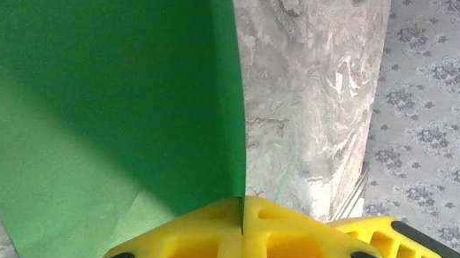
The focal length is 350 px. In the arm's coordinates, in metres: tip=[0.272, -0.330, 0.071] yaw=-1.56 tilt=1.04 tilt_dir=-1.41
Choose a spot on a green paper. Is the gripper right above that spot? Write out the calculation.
Green paper: pixel (95, 89)
Where the gripper would land: (110, 164)
Gap right in the picture: about -0.002 m
Gap up in the picture: about 0.028 m
Picture right, in the arm's axes = (cos(yaw), sin(yaw)) = (cos(-1.56), sin(-1.56)) = (0.011, -1.000)
Picture up, in the arm's axes = (-sin(yaw), cos(yaw)) = (1.000, 0.011)
Move = gap right * picture right + gap up * picture up = -0.002 * (0.011, -1.000) + 0.028 * (1.000, 0.011) = (0.028, 0.002) m
Goal = tip + move = (0.272, -0.330) + (0.028, 0.002) = (0.300, -0.328) m
Distance to move = sqrt(0.028^2 + 0.002^2) = 0.028 m
Lined up (within 0.02 m)? 0.028 >= 0.02, so no
